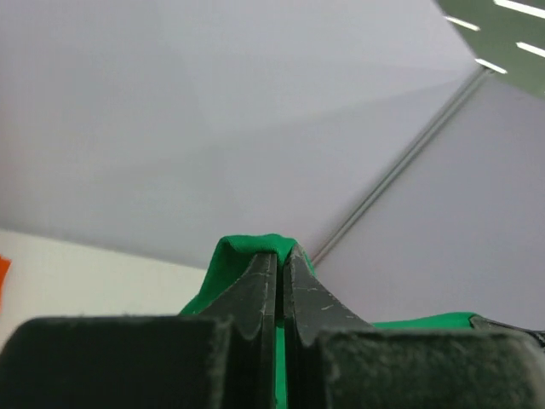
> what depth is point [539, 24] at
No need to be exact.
239 cm.
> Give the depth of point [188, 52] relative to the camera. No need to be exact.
73 cm.
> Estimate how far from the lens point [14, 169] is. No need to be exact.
75 cm.
